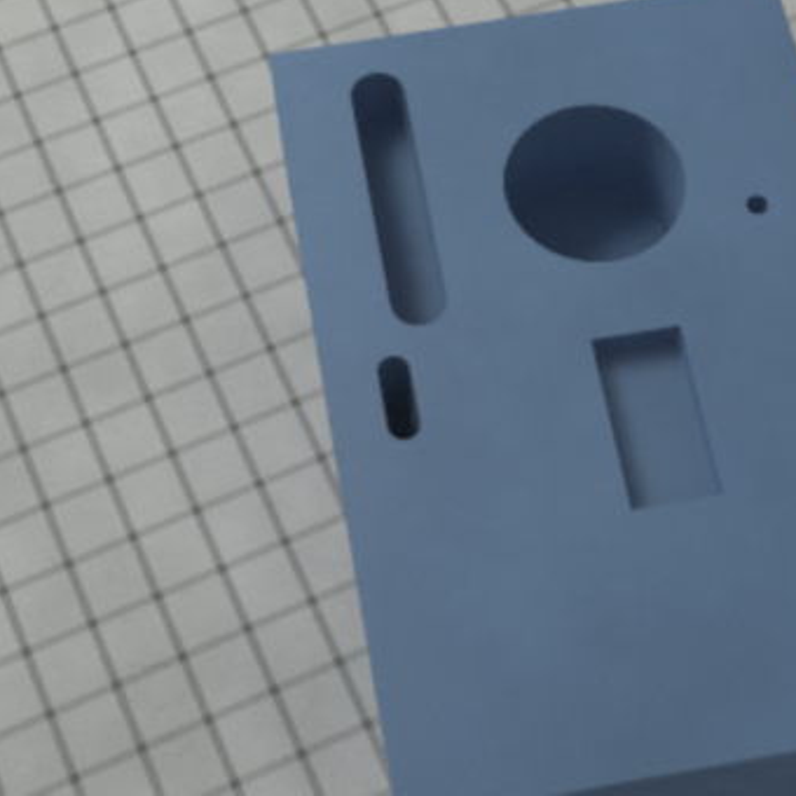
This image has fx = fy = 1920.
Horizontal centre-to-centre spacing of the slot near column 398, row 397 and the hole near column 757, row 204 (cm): 10.8
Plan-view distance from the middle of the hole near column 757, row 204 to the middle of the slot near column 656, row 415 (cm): 6.7
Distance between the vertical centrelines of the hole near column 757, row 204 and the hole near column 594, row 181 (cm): 4.3
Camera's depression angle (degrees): 65
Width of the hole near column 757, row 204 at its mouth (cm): 0.6
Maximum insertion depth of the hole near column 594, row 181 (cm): 4.1
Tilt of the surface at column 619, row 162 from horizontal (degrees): 90
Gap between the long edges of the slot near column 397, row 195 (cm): 1.5
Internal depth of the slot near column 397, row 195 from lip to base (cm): 2.0
